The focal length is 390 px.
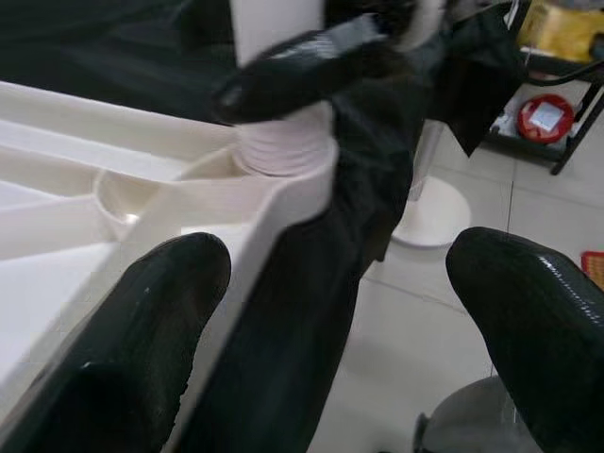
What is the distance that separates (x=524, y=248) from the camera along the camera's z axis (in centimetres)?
7.6

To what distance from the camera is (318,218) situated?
21.0 cm

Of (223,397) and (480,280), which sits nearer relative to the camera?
(480,280)

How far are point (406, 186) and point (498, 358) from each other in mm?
174

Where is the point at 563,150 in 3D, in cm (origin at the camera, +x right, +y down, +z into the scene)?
(77.1, -22.3, 113.1)

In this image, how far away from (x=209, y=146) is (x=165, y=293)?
151 millimetres

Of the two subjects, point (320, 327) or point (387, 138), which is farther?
point (387, 138)

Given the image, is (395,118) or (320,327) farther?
(395,118)

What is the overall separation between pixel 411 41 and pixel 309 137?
0.062m

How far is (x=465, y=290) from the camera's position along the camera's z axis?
93mm

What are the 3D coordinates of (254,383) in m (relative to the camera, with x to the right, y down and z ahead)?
(-0.020, 0.062, 0.151)

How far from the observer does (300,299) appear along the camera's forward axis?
178 mm

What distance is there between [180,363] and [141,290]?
0.055 ft

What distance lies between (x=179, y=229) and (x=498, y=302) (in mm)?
136

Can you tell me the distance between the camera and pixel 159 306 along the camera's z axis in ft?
0.220

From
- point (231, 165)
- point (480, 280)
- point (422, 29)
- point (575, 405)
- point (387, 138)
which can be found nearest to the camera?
point (575, 405)

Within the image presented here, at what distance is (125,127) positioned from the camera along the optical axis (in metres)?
0.209

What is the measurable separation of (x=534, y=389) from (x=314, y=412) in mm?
99

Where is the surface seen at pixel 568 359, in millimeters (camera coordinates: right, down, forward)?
(43, 22, 62)

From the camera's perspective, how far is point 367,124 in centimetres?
26.0

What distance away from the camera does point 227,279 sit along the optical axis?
106mm

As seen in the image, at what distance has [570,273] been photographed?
6.9cm

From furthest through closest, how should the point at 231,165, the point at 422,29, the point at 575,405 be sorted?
the point at 231,165 → the point at 422,29 → the point at 575,405
